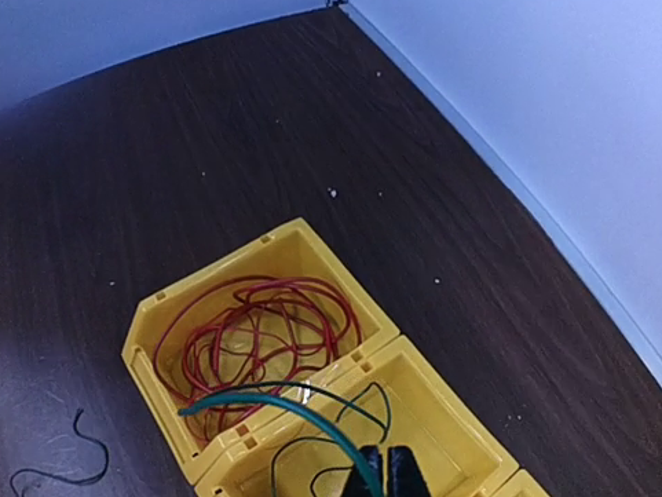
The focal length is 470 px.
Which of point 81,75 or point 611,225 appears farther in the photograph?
point 81,75

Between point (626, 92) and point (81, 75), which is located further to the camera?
point (81, 75)

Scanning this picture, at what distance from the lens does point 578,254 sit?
449 mm

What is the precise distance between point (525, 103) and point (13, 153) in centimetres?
62.6

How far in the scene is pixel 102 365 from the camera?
37.0 cm

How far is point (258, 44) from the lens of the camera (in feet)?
2.04

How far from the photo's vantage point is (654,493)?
0.30m

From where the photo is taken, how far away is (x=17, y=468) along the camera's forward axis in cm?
31.2

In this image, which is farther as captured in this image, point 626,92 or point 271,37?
point 271,37

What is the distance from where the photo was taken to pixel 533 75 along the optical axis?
0.42 metres

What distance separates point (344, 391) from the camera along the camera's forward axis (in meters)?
0.29

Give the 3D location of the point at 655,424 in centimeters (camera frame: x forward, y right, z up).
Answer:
(33.4, 29.1, -16.8)

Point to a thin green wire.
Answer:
(260, 401)

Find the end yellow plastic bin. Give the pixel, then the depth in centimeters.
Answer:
(518, 494), 25.0 centimeters

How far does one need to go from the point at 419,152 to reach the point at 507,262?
0.529ft

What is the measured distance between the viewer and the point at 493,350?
0.38 meters

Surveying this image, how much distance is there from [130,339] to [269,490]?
15.3 cm

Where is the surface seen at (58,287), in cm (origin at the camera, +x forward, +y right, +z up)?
(40.8, -26.9, -4.1)

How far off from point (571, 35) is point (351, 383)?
1.145 ft
